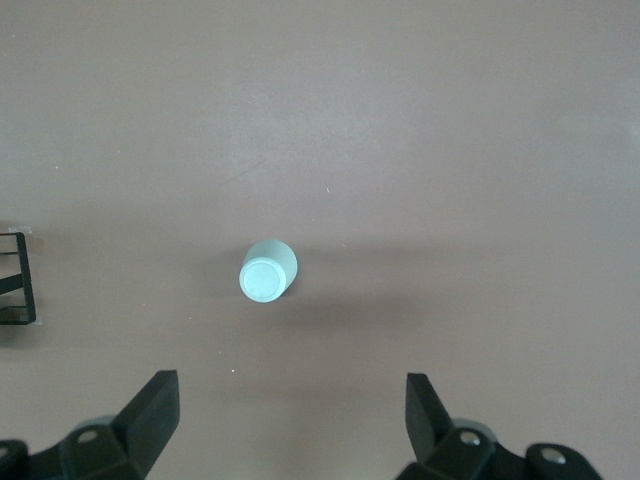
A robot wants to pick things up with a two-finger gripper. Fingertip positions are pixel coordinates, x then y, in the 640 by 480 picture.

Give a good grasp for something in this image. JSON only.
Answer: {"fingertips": [[241, 256], [294, 286]]}

